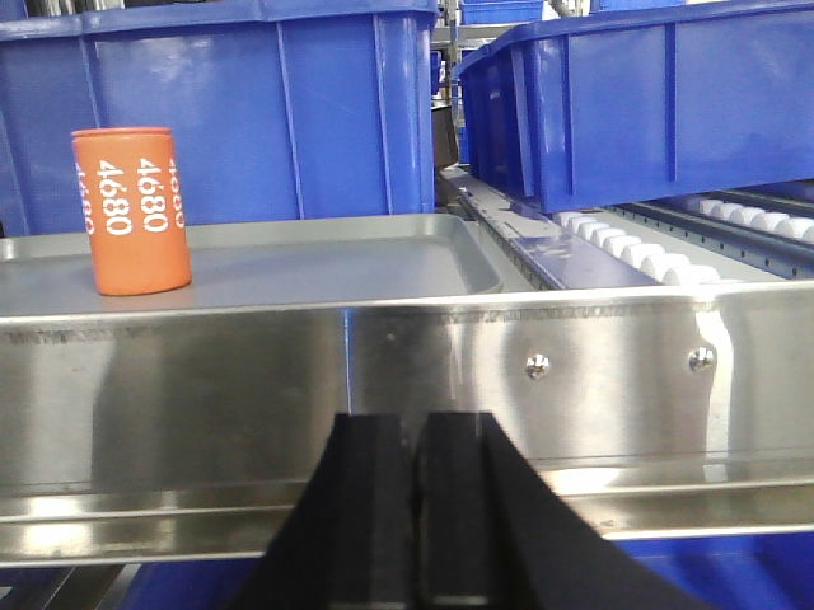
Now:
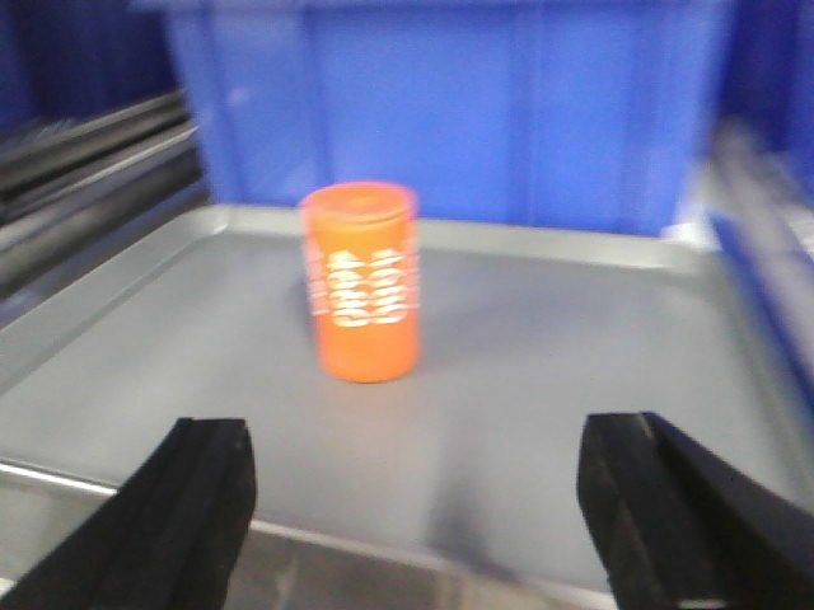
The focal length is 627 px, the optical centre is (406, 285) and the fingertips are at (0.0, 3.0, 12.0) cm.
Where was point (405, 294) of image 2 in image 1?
[165, 205]
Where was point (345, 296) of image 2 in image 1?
[108, 205]
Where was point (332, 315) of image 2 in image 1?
[99, 229]
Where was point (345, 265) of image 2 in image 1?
[105, 173]
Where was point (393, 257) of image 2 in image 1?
[152, 168]
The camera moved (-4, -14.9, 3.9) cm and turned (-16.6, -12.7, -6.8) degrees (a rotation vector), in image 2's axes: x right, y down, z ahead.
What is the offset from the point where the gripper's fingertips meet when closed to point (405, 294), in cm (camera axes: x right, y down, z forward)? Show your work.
Match in image 1: (165, 205)
Lens distortion: small
With the camera's turn undone = (165, 205) rotated by (16.6, 12.7, 6.8) degrees = (323, -4)
Disparity in y = -4 − 294 = -298 px
Pixels from centre = -4 − 285 = -289 px
Depth = (focal length × move down − pixels from centre × move ahead) / disparity = (627 × (-14.9) − (-289) × 3.9) / (-298) = (-9342.3 − (-1127.1)) / (-298) = -8215.2 / (-298) = 27.6 cm
Right of the camera = (x − centre x) × depth / focal length = (405 − 406) × 27.6 / 627 = 0.0 cm
Down from the camera = (y − centre y) × depth / focal length = (294 − 285) × 27.6 / 627 = 0.4 cm
From the fingertips = (right, down, depth) − fingertips = (0.0, 0.4, 27.6) − (0.0, 3.0, 12.0) = (0.0, -2.6, 15.6) cm
If I closed now, would that point be between the fingertips? no
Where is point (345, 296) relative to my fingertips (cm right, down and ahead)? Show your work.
Match in image 1: (108, 205)
Lens distortion: small
With the camera's turn undone = (108, 205) rotated by (16.6, 12.7, 6.8) degrees = (269, -7)
Disparity in y = -7 − 296 = -303 px
Pixels from centre = -7 − 285 = -292 px
Depth = (focal length × move down − pixels from centre × move ahead) / disparity = (627 × (-14.9) − (-292) × 3.9) / (-303) = (-9342.3 − (-1138.8)) / (-303) = -8203.5 / (-303) = 27.1 cm
Right of the camera = (x − centre x) × depth / focal length = (345 − 406) × 27.1 / 627 = -2.6 cm
Down from the camera = (y − centre y) × depth / focal length = (296 − 285) × 27.1 / 627 = 0.5 cm
From the fingertips = (right, down, depth) − fingertips = (-2.6, 0.5, 27.1) − (0.0, 3.0, 12.0) = (-2.6, -2.5, 15.1) cm
If I closed now, would that point be between the fingertips? no
